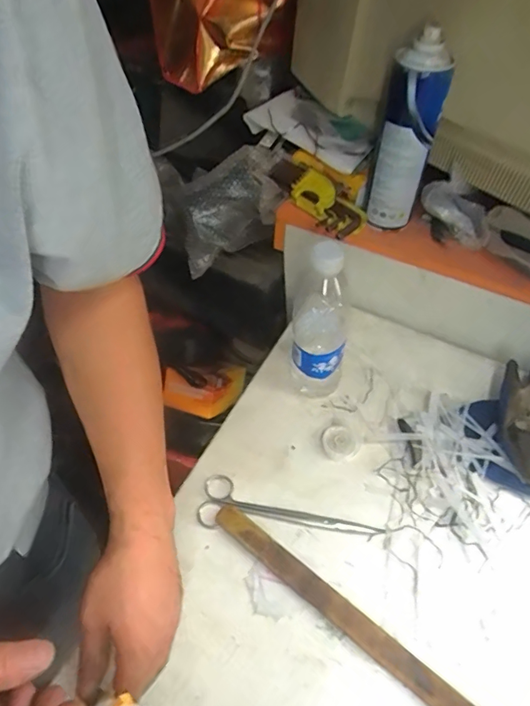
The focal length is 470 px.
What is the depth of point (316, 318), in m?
0.499
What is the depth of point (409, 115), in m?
0.534
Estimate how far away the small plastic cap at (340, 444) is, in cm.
55.8
